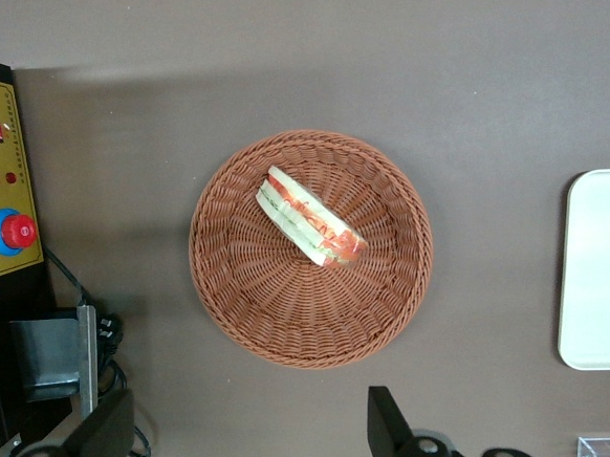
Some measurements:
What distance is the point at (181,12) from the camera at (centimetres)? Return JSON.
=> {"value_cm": 51}
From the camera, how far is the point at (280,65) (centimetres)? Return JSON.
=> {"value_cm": 51}
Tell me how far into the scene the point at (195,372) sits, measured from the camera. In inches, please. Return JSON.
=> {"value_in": 23}
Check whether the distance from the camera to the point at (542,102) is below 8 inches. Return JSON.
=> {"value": false}
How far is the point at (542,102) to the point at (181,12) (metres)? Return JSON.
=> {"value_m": 0.46}
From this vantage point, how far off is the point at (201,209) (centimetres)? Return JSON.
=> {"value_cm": 49}
